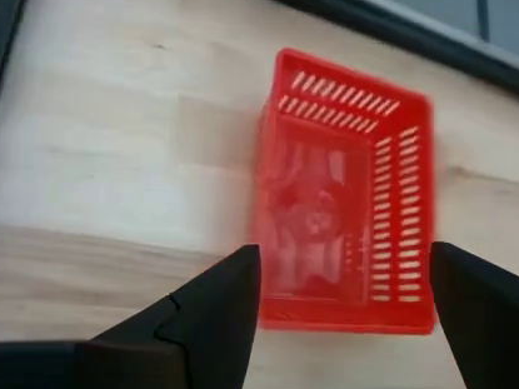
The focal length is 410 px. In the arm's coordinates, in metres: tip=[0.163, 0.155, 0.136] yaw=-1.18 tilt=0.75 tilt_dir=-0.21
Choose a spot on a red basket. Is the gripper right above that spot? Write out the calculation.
Red basket: at (340, 218)
Where the gripper would land: (206, 282)
Offset right in the picture ~ 0.092 m
Offset up in the picture ~ 0.045 m
Picture right, in the arm's axes = (cos(yaw), sin(yaw)) = (cos(-1.18), sin(-1.18)) = (0.381, -0.925)
Picture up, in the arm's axes = (-sin(yaw), cos(yaw)) = (0.925, 0.381)
Move = offset right * picture right + offset up * picture up = 0.092 * (0.381, -0.925) + 0.045 * (0.925, 0.381) = (0.077, -0.068) m
Goal = tip + move = (0.163, 0.155) + (0.077, -0.068) = (0.240, 0.087) m
Length of the move = sqrt(0.077**2 + (-0.068)**2) = 0.103 m
Lined up (within 0.02 m)? 0.103 >= 0.02, so no
